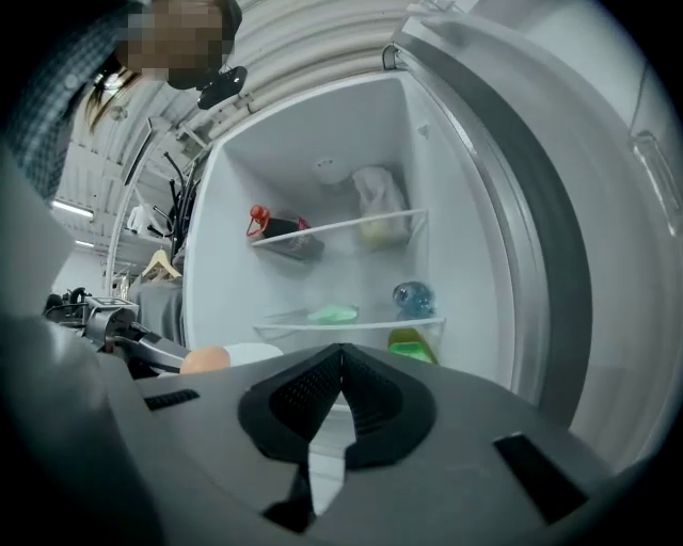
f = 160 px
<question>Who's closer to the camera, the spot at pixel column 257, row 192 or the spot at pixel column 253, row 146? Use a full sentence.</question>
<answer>Comparing how far the spot at pixel column 257, row 192 and the spot at pixel column 253, row 146 are from the camera, the nearer is the spot at pixel column 253, row 146.</answer>
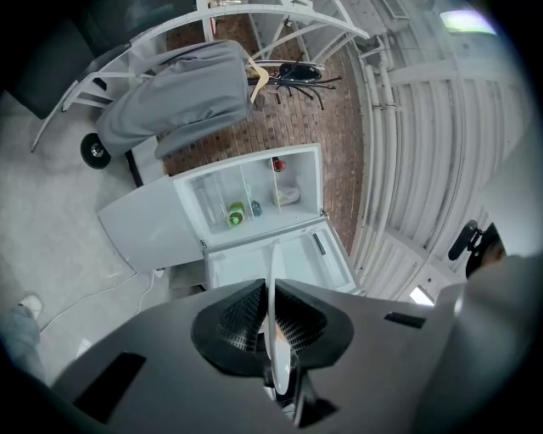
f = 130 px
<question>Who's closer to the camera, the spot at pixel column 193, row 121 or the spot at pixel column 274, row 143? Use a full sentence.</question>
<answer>Comparing how far the spot at pixel column 193, row 121 and the spot at pixel column 274, row 143 are from the camera, the nearer is the spot at pixel column 193, row 121.</answer>
